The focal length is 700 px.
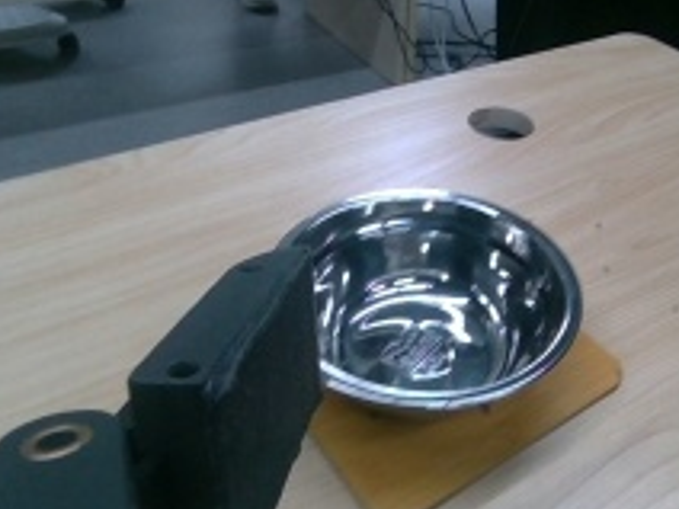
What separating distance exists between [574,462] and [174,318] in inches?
7.83

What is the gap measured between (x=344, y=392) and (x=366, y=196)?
0.387 feet

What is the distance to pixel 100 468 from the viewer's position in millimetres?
65

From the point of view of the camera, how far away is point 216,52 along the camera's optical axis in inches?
77.02

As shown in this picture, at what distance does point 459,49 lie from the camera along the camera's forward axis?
1942mm

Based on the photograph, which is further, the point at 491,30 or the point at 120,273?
the point at 491,30

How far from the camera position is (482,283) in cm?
33.0

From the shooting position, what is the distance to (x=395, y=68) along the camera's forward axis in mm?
1786

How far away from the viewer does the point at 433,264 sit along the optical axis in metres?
0.341

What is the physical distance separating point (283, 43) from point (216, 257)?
172.9cm

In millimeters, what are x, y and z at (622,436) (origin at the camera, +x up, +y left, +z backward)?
(-80, -124, -288)

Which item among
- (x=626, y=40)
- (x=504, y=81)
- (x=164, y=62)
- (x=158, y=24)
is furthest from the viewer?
(x=158, y=24)

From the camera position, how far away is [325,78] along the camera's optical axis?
1846 millimetres

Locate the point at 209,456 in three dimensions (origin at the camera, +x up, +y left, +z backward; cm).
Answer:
(-2.0, 1.2, -7.1)

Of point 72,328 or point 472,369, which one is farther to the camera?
point 72,328

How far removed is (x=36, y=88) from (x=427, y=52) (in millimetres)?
966

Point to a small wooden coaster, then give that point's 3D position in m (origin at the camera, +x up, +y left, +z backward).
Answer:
[491,430], at (-0.075, -0.065, -0.290)

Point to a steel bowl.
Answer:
(433,292)

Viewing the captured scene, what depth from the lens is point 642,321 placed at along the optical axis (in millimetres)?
340
